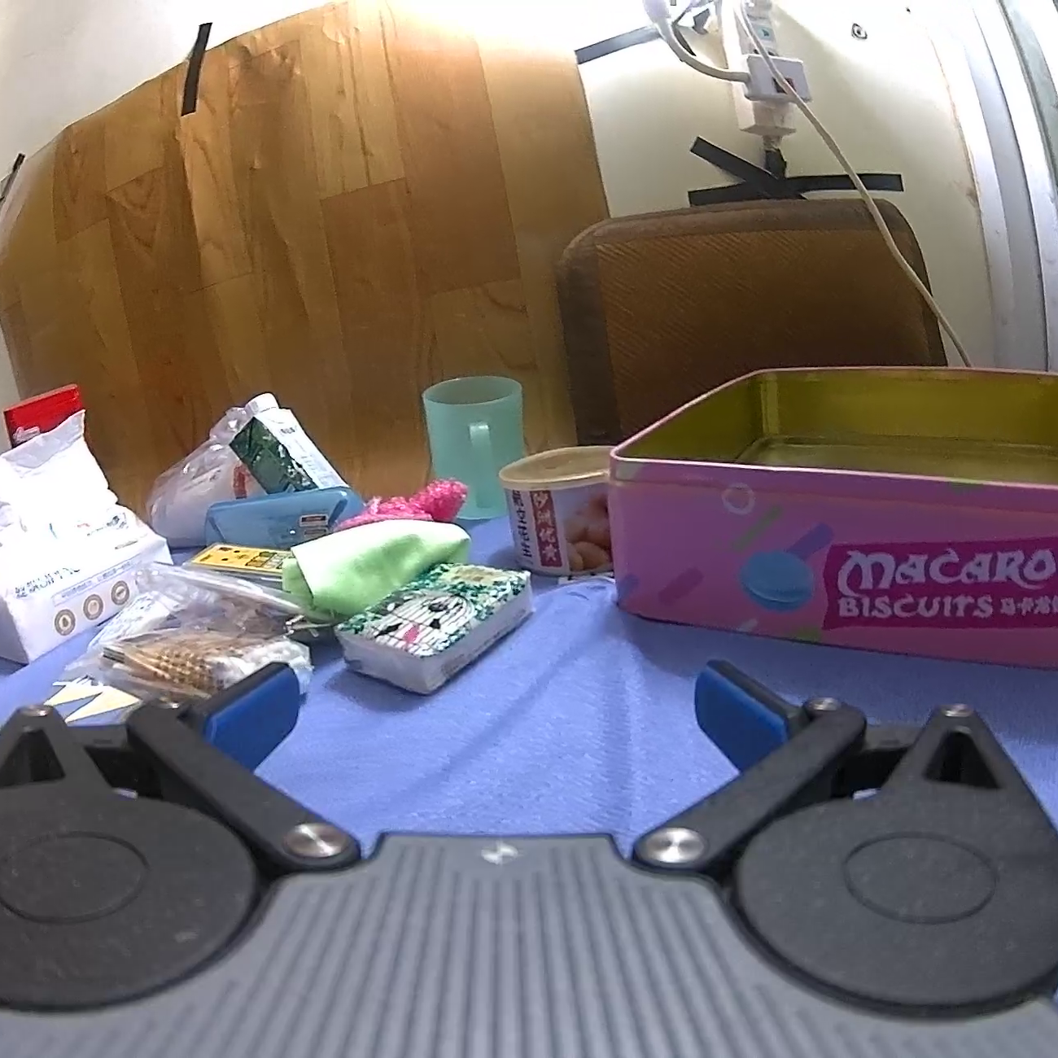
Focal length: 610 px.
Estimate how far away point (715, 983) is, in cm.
3.6
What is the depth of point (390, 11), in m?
0.441
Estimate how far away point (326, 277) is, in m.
0.547
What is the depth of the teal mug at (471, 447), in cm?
48.0
